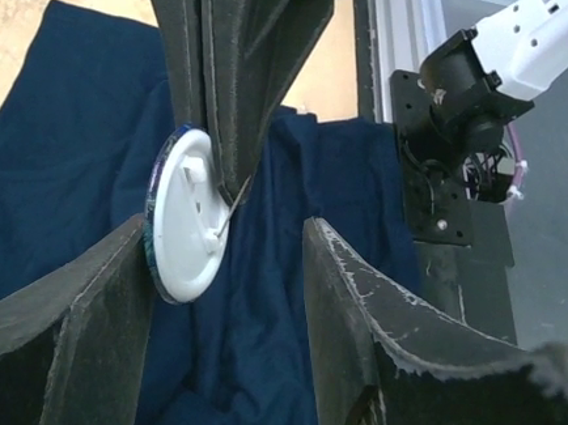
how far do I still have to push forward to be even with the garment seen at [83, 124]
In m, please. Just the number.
0.27
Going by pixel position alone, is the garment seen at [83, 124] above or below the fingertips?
above
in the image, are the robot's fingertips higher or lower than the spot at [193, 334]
higher
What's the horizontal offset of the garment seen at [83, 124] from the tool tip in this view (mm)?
left: 152
